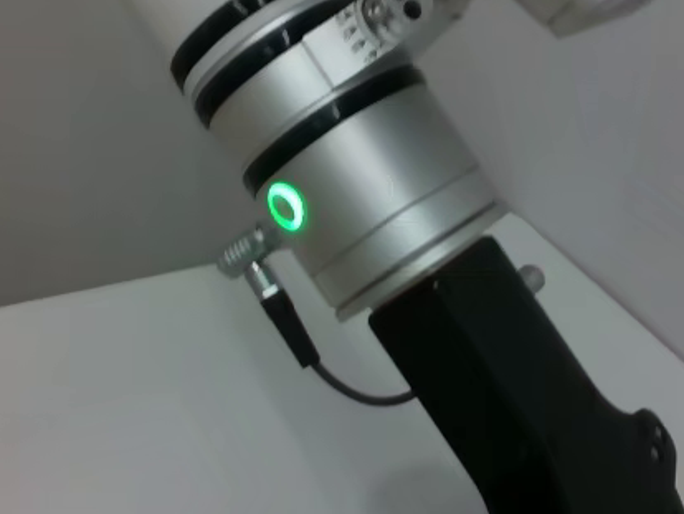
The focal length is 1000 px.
Q: Given point (539,233) and point (352,438), return the one closer to the camera.
A: point (539,233)
B: point (352,438)
A: B
Q: How far into the scene is point (539,123), counting from the camera?
A: 73.5 cm
B: 42.6 cm
A: A
Q: camera to point (63,448) distance pls
A: 56.5 cm
B: 33.0 cm
A: A
Q: Judging from the image, how far is point (539,233) from point (63,448)?
A: 38.9 cm
B: 63.8 cm
A: A
Q: Depth reading at point (679,104)?
A: 30.6 cm
B: 59.5 cm
C: 15.7 cm
A: B
Q: Guess how far point (194,485) is from the lens.
A: 22.6 cm
B: 54.3 cm
C: 35.0 cm
D: 14.6 cm
A: B
Q: Please report the distance between the lens and point (10,402).
A: 34.9 cm
B: 102.3 cm
C: 59.7 cm
A: C
